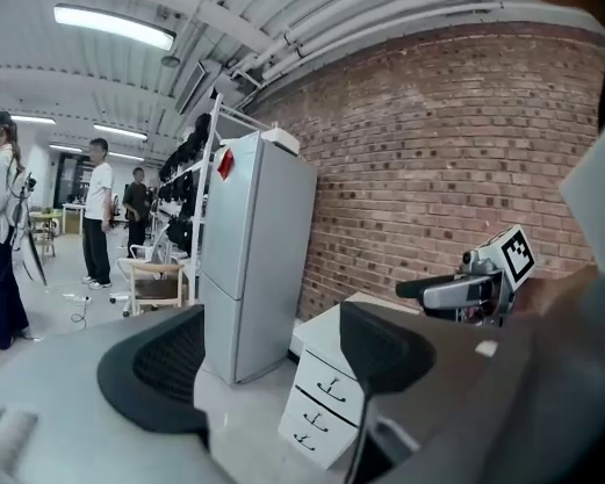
Operator: How far back from the lens is the point at (330, 304)?
Robot: about 1.20 m
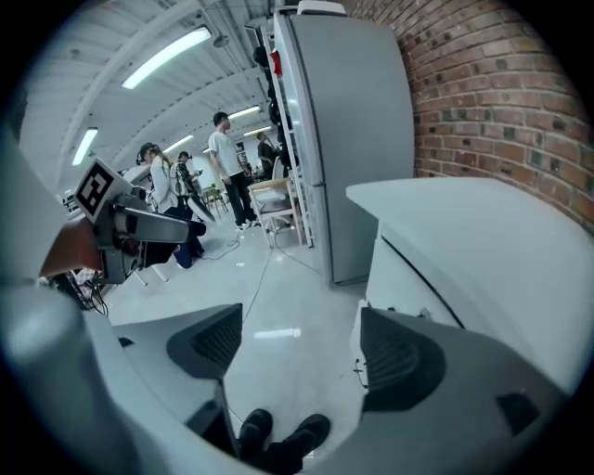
Operator: How far back from the lens is the point at (323, 245)?
Robot: about 0.73 m
